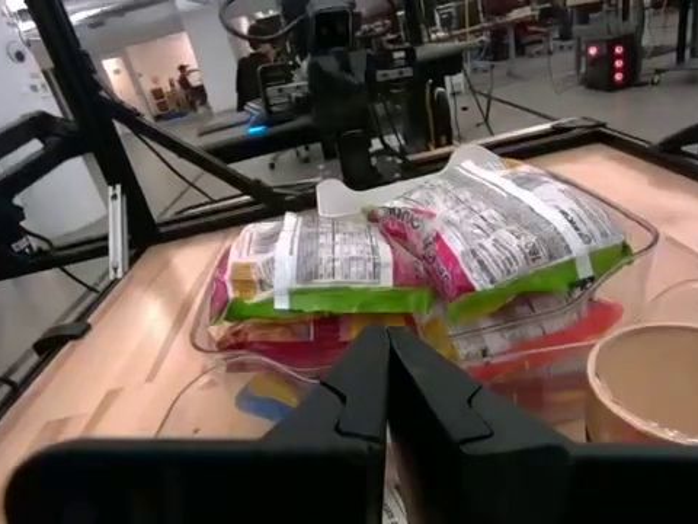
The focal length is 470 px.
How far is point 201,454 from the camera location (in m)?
0.034

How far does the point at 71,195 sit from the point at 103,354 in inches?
151.00

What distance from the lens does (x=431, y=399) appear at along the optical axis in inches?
2.74

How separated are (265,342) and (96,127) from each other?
0.582 meters

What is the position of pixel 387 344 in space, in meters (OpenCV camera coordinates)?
(0.007, 0.016, 0.092)

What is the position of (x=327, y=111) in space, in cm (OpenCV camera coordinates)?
(-2.3, -16.3, 51.5)

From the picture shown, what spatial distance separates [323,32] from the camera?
0.530 m

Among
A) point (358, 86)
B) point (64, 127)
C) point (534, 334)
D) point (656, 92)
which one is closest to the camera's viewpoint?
point (534, 334)

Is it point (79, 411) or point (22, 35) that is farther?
point (22, 35)

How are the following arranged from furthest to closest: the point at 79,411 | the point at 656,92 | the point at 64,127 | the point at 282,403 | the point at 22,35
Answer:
the point at 656,92
the point at 22,35
the point at 64,127
the point at 79,411
the point at 282,403

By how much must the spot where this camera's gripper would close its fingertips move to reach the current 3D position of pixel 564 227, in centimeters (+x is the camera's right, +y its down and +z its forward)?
(10.1, -3.7, 13.3)

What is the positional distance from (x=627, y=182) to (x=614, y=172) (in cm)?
4.2

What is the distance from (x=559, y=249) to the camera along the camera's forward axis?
0.237m

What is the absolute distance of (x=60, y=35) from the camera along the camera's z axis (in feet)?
2.069

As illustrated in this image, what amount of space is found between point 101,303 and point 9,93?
3937 mm

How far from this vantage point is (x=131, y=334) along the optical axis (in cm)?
50.3

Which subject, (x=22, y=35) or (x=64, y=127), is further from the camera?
(x=22, y=35)

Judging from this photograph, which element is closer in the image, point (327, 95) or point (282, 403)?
point (282, 403)

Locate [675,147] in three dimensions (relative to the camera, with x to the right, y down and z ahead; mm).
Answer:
(401, -140, 580)

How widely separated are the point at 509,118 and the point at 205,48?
10.066 ft

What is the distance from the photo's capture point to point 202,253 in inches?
26.76

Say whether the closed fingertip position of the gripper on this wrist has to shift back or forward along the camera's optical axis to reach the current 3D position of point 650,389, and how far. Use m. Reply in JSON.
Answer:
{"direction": "forward", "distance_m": 0.069}

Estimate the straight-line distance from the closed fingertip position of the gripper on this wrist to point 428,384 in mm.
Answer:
35

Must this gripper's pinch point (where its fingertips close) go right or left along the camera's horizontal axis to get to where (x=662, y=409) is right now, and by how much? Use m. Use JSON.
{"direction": "right", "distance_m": 0.107}

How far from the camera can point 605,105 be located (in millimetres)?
4349

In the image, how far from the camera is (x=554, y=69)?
18.807 ft

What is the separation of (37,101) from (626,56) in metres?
5.315
